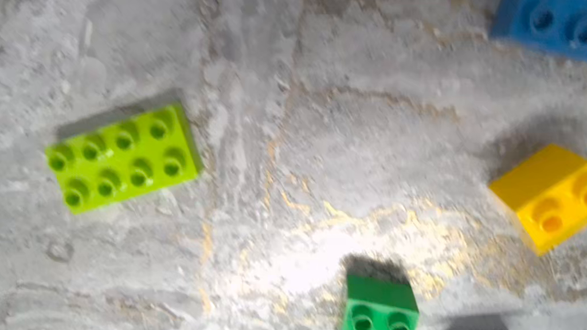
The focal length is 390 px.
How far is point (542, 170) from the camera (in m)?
0.154
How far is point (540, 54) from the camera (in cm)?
15.9
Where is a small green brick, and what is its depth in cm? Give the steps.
Position in the image: (138, 157)
Endpoints: (58, 181), (192, 138)
Size in pixels = sqrt((192 - 58)**2 + (181 - 138)**2) = 141 px
True size ~ 6.5 cm
Distance = focal length * true size / size in pixels = 390 * 6.5 / 141 = 18.0 cm
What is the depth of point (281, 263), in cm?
18.7
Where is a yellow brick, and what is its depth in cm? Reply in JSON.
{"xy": [558, 195], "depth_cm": 14.2}
